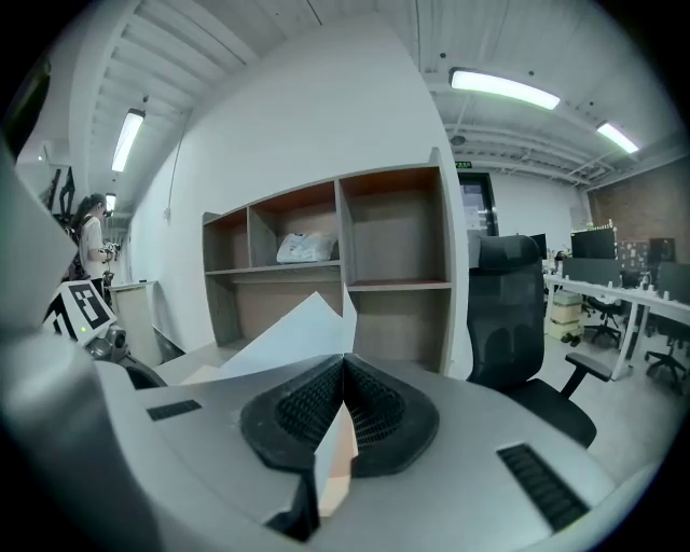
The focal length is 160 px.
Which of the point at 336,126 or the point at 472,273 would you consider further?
the point at 472,273

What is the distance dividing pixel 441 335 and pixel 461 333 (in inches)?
4.34

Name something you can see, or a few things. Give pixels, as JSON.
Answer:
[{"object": "paper", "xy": [286, 335]}]

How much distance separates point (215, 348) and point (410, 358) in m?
0.807

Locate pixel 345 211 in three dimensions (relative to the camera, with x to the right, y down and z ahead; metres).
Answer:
(0.005, -0.172, 0.421)

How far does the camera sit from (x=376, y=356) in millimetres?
523

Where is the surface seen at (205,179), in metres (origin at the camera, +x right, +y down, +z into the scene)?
(-0.833, -0.579, 0.718)

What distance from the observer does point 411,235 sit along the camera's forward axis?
455 millimetres

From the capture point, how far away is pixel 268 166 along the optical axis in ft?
1.873

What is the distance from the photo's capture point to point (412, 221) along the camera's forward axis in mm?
449

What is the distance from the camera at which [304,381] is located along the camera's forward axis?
0.070m

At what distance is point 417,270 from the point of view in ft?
1.504

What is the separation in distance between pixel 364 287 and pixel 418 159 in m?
0.431

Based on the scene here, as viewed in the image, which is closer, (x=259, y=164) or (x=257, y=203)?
(x=257, y=203)

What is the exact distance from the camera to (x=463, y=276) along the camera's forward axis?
41.6 centimetres

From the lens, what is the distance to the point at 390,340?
0.505 m

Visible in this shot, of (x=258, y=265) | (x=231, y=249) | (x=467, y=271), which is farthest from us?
(x=231, y=249)

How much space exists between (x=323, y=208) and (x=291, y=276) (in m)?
0.267
